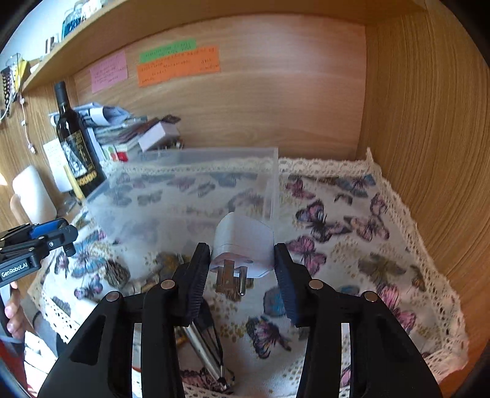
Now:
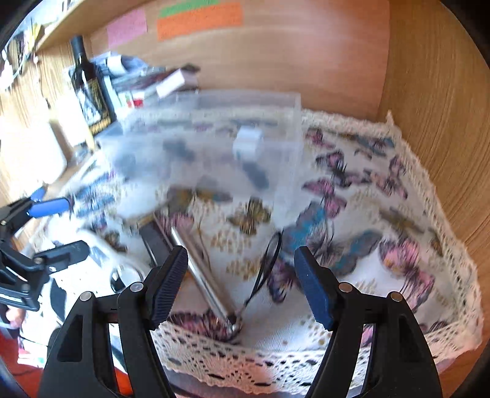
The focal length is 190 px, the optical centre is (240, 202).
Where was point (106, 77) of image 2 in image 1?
[89, 128]
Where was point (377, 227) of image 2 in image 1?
[356, 281]
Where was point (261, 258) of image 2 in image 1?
[247, 321]
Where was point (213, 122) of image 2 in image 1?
[196, 177]
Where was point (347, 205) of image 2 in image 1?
[326, 261]
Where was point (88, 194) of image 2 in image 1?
[81, 252]
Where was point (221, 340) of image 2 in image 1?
[218, 391]
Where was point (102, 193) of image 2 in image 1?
[94, 252]
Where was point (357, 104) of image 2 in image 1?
[337, 142]
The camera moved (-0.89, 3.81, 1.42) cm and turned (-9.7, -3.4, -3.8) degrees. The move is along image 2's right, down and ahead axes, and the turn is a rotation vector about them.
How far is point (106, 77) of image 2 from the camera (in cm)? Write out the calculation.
Same point in image 1: (89, 128)
Lens distortion: too large to triangulate
Estimated depth ≈ 26.1 cm
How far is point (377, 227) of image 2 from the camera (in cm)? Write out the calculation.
Same point in image 1: (356, 281)
Lens distortion: too large to triangulate
Estimated depth ≈ 14.3 cm
